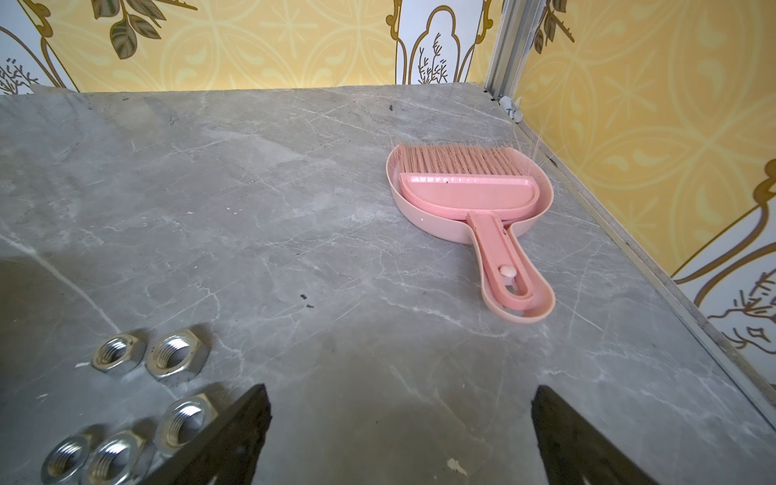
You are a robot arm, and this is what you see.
remaining end effector advance to the hex nut at pixel (117, 357) (inches): 1.9
left/right shift for the hex nut at pixel (117, 357) (inches; positive means right): -6.3
